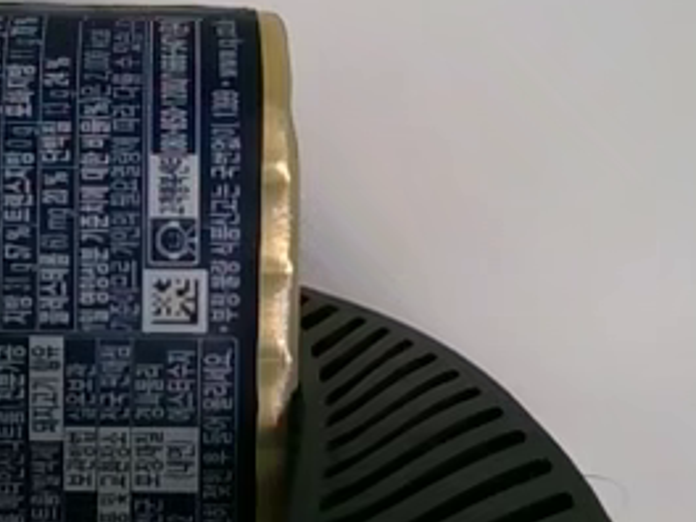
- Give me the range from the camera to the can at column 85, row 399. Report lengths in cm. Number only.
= 10.1
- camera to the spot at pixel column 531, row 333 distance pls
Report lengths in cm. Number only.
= 95.2
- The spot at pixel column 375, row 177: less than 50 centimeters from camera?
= no
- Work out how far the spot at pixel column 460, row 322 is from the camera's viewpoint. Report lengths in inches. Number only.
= 37.4
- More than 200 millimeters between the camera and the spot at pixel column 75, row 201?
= no
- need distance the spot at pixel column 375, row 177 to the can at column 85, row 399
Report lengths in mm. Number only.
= 704
